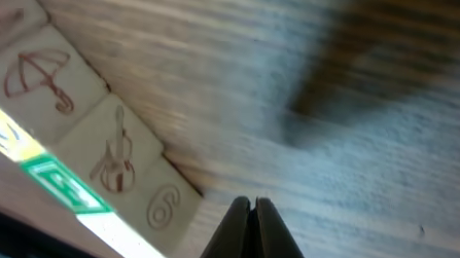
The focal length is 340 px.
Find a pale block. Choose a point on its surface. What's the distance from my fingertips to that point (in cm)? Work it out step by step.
Where the fingertips would meet: at (250, 215), depth ~ 9.5 cm
Pale block: at (38, 79), depth ~ 10.1 cm
Ahead = object depth - fingertip depth = 10.1 - 9.5 = 0.6 cm
Right of the fingertips ~ -6.5 cm
Down from the fingertips ~ -3.9 cm
Distance = sqrt(ahead**2 + right**2 + down**2) = sqrt(0.6**2 + (-6.5)**2 + (-3.9)**2) = 7.6 cm
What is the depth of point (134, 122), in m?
0.12
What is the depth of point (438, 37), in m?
0.07
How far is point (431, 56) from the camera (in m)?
0.07
